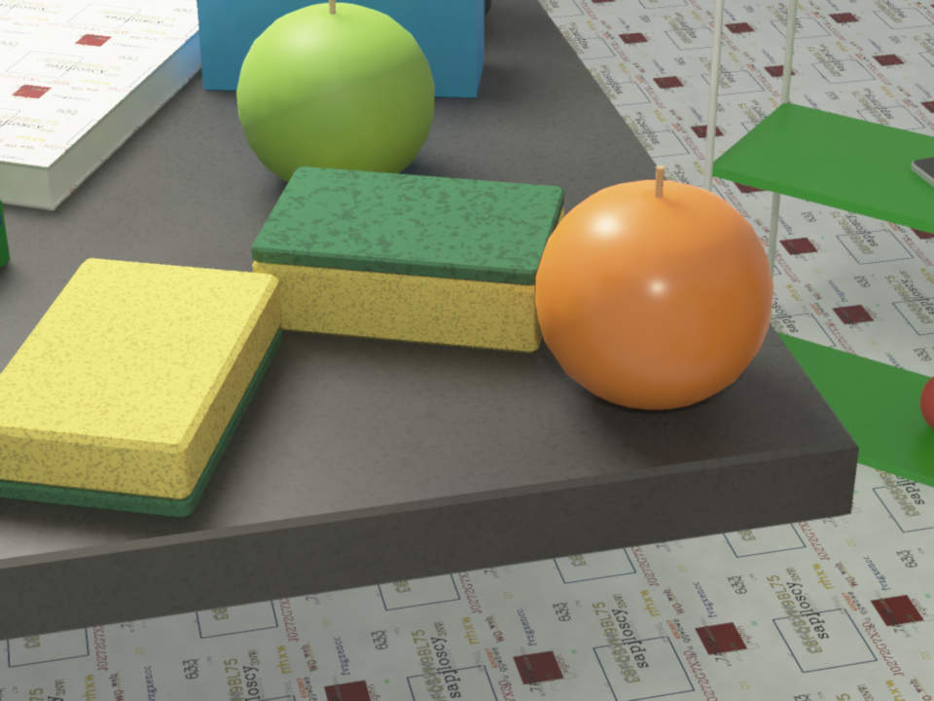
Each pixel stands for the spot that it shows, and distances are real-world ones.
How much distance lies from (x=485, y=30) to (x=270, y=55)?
20.0 cm

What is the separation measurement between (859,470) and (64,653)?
0.828m

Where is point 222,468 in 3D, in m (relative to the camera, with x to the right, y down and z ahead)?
(-0.076, 0.037, 0.607)

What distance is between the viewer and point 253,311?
63.8cm

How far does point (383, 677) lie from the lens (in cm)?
175.7

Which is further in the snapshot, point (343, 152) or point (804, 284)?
point (804, 284)

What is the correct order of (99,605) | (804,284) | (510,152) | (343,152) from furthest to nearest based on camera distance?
(804,284) > (510,152) > (343,152) > (99,605)

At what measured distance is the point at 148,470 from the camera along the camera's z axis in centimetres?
57.6

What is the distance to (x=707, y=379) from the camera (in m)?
0.605

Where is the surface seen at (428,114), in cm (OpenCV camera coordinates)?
(-1.5, -9.1, 74.9)

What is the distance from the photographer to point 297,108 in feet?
2.374

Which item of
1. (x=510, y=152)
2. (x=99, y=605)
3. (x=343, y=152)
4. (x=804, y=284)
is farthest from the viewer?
(x=804, y=284)

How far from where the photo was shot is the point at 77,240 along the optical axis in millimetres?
735

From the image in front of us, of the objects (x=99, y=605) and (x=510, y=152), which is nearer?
(x=99, y=605)

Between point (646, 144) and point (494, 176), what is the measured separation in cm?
194.9

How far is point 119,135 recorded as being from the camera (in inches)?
31.73

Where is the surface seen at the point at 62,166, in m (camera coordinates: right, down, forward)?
(-0.158, -0.072, 0.762)

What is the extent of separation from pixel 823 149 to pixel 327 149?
135.0cm

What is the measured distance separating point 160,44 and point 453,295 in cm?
26.0

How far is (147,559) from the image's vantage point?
0.578m

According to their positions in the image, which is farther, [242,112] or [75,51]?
[75,51]

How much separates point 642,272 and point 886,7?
2668mm

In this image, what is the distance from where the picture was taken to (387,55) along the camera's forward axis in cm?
73.0
